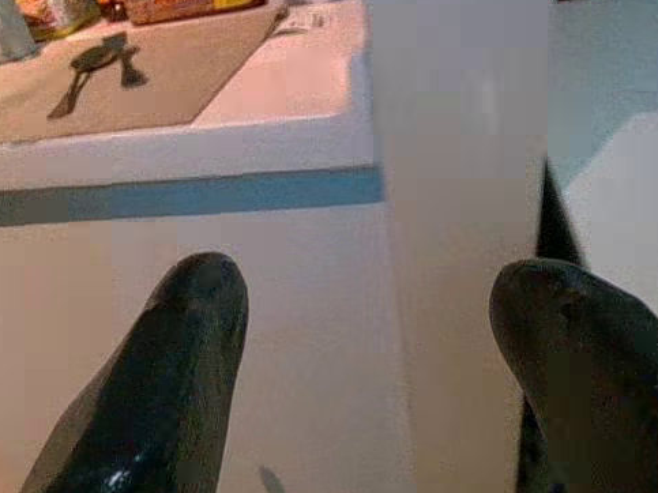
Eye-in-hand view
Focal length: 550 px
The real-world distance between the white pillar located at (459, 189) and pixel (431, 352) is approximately 0.144 metres.
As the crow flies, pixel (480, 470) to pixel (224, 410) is 0.468 metres.
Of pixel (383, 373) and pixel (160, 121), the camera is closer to pixel (160, 121).
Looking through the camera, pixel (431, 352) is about 0.415 metres away.
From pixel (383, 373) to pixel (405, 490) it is 0.172 metres.
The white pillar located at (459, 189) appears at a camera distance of 0.325 metres.
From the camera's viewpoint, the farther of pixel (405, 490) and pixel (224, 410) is pixel (405, 490).
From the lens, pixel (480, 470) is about 0.492 metres away.
